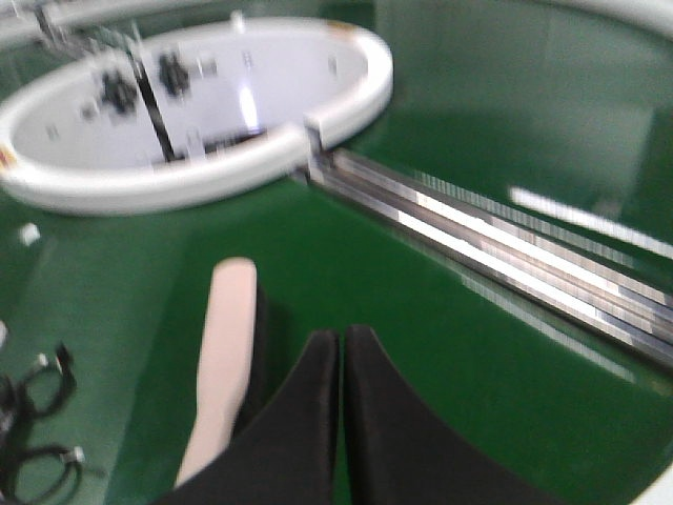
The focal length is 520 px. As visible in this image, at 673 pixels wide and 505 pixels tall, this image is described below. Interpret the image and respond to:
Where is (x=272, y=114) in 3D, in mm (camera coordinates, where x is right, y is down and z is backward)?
(-143, -265, -1127)

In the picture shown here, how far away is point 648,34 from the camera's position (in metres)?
0.911

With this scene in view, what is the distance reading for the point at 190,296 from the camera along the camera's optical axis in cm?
50.6

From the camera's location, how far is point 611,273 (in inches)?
18.57

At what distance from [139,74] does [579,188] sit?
83.3 cm

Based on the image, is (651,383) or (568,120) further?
(568,120)

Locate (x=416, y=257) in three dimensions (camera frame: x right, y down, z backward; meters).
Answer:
(0.078, 0.021, -0.514)

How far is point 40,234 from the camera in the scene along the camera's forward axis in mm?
613

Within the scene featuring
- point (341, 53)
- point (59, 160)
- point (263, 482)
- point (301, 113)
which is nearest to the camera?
point (263, 482)

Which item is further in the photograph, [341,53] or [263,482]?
[341,53]

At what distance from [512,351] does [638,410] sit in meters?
0.091

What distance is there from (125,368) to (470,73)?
697 millimetres

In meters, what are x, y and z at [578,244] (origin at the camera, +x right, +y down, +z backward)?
(0.233, 0.009, -0.506)

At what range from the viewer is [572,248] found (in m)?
0.503

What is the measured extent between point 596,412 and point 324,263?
10.53 inches

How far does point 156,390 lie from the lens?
423 mm

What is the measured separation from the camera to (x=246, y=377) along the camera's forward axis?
14.17 inches

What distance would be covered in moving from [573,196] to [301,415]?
0.550m

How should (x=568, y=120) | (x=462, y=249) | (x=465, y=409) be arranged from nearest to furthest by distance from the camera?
(x=465, y=409) → (x=462, y=249) → (x=568, y=120)

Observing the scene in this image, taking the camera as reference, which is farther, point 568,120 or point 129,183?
point 568,120

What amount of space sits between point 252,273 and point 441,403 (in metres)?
0.184

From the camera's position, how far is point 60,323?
1.623 feet

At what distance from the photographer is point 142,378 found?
43.5cm
